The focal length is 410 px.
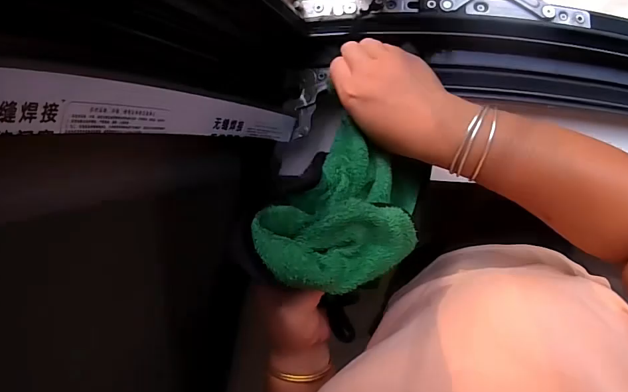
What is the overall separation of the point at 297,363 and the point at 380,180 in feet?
0.567

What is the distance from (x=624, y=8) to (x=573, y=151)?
0.288 m

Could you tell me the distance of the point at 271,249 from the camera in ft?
0.820

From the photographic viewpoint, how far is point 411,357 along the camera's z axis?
0.257 meters

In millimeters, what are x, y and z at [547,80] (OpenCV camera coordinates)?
(243, -131, 373)

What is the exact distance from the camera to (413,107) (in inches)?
12.27

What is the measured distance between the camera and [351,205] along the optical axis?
26.7 cm

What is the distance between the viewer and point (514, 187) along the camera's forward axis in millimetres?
286

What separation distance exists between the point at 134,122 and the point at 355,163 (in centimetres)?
18.3

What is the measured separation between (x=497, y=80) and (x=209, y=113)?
0.290 meters

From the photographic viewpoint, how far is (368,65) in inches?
13.38

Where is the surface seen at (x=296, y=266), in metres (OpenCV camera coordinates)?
(-0.011, 0.044, 0.252)

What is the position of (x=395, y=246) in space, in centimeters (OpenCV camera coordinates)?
(5.6, 3.5, 27.3)

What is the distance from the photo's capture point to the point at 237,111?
316 mm

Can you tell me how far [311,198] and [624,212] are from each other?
0.230 m

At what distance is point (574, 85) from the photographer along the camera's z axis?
0.362 m

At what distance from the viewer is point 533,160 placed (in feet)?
0.882
